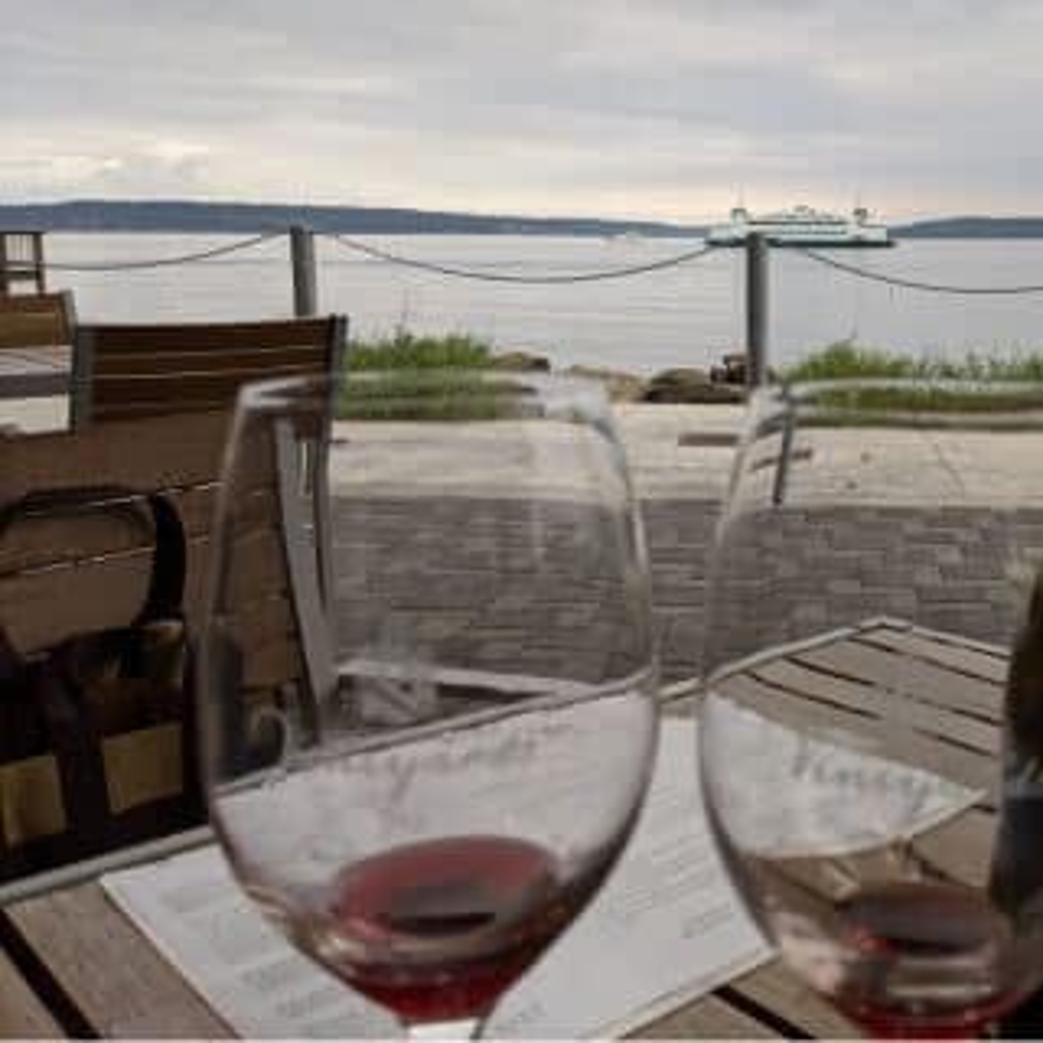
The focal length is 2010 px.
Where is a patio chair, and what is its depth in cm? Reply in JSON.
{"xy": [213, 386], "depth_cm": 357.0}
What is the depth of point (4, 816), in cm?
265.5
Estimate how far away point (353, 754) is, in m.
2.115
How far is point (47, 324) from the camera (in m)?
4.575
